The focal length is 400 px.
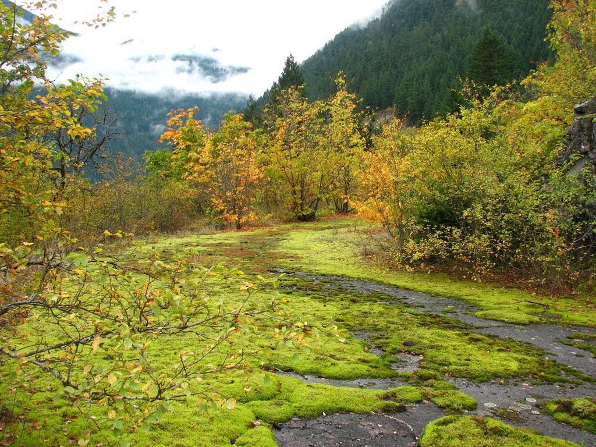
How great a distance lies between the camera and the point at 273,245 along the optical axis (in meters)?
17.4

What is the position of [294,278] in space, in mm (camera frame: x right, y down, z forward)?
(-106, 1539, 11242)

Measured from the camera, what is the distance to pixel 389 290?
33.3 feet

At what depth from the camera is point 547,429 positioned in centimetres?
403

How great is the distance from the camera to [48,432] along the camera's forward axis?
342 centimetres

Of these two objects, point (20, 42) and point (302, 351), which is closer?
point (20, 42)

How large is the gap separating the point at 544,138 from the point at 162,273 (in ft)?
39.5

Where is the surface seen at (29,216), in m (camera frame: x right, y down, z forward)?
(-6.65, -0.17, 9.95)

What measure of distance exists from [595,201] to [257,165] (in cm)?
1879

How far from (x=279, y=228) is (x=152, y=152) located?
711 inches

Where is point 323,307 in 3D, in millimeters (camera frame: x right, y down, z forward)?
(524, 1742, 8320)

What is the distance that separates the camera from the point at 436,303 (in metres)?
8.92

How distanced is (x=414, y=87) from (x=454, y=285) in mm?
71886

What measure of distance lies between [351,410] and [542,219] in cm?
671

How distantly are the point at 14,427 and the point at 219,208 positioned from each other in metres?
19.1

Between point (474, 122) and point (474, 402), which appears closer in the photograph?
point (474, 402)

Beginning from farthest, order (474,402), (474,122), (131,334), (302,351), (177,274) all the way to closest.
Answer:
(474,122)
(302,351)
(474,402)
(177,274)
(131,334)

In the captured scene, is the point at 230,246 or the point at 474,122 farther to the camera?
the point at 230,246

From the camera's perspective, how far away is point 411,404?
4527mm

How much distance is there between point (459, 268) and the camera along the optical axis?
11.3 metres

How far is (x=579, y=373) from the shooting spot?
5.32m

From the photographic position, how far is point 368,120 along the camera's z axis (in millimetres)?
75062

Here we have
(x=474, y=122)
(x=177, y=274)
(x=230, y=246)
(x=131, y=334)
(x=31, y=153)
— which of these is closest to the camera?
(x=131, y=334)
